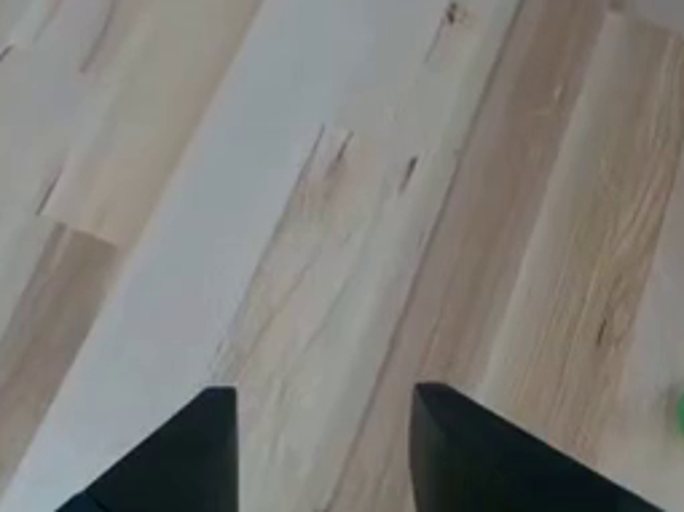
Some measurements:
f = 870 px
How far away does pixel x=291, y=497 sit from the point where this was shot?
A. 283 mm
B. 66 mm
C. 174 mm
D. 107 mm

A. 283 mm

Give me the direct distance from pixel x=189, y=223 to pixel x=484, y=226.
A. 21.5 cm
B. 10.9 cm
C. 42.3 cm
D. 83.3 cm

B. 10.9 cm

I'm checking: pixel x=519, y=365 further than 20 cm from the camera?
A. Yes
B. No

A. Yes

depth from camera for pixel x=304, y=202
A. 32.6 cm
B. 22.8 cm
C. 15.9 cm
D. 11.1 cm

A. 32.6 cm

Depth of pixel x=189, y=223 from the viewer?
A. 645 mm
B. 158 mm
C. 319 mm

C. 319 mm

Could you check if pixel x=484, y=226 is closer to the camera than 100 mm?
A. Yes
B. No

B. No

